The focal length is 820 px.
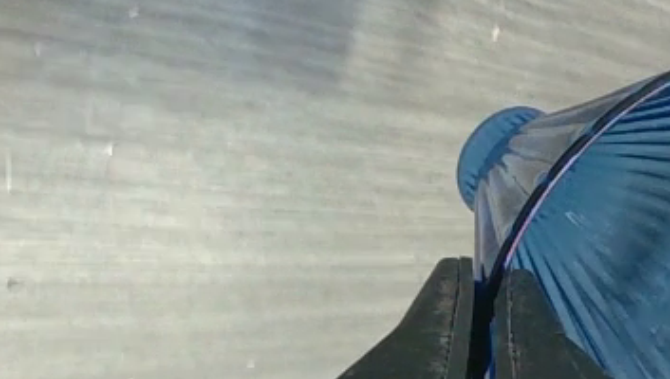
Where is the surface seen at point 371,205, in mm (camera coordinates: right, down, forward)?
(13, 5, 268)

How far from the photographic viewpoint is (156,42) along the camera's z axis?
0.214 meters

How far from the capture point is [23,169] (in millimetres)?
210

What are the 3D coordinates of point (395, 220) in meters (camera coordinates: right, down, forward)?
(0.021, 0.010, 0.275)

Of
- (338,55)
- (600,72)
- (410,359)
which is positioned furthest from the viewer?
(600,72)

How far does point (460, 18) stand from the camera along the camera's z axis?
259 mm

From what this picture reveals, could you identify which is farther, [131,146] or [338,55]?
[338,55]

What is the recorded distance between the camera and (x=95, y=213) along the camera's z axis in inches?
8.78

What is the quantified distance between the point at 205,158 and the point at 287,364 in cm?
8.0

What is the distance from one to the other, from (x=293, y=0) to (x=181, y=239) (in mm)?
72

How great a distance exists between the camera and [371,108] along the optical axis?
0.833 ft

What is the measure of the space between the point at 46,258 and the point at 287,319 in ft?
0.252

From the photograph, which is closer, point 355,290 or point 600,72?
point 355,290

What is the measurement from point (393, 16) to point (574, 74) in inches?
3.40

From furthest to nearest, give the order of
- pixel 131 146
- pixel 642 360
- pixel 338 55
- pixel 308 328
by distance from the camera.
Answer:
pixel 308 328, pixel 338 55, pixel 131 146, pixel 642 360

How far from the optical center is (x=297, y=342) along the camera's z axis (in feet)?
0.895

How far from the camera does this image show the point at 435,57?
0.259 metres

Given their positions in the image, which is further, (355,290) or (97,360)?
(355,290)

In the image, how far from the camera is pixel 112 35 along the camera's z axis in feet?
0.682

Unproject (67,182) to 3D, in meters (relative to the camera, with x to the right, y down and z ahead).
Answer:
(-0.064, -0.002, 0.216)

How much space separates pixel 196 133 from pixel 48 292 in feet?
0.178

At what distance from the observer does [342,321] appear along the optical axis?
28.0 cm
